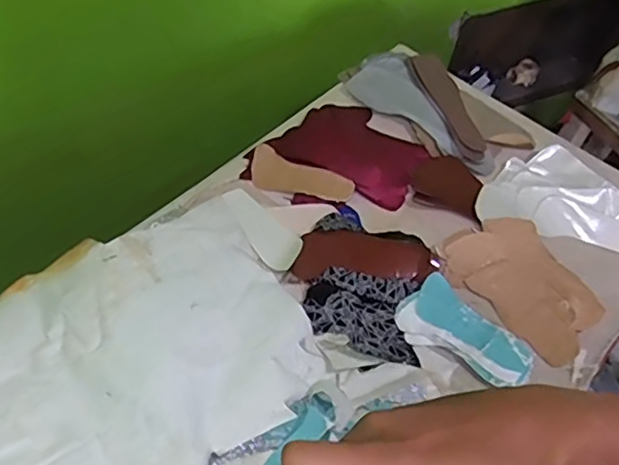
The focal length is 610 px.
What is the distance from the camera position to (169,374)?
0.731 m

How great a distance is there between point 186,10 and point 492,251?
93.2 centimetres

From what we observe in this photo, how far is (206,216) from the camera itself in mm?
909

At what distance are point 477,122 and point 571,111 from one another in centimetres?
45.6

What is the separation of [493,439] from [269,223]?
24.90 inches

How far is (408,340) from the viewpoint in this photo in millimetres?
819

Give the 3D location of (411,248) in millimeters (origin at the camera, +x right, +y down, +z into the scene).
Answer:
(142, 22, 861)

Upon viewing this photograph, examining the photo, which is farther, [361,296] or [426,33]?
[426,33]

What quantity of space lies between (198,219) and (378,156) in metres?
0.324

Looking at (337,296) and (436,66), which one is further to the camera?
(436,66)

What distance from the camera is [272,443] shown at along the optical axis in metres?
0.714

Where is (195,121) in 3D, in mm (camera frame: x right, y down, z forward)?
(-299, -290, 1598)

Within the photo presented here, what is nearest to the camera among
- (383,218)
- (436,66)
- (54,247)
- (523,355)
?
(523,355)

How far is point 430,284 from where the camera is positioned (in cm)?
84.0

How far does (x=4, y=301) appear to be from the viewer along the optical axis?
80.1 cm

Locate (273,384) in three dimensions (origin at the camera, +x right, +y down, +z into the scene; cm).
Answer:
(-4.5, 18.7, 75.2)

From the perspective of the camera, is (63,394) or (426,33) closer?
(63,394)

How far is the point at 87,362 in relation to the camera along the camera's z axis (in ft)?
2.433

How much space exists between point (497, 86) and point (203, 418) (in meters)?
1.387

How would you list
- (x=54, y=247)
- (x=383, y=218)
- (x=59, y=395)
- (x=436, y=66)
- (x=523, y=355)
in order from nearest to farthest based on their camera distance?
(x=59, y=395), (x=523, y=355), (x=383, y=218), (x=436, y=66), (x=54, y=247)

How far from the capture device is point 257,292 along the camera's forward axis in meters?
0.824

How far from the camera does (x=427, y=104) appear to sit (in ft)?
3.471

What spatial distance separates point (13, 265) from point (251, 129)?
0.671 m
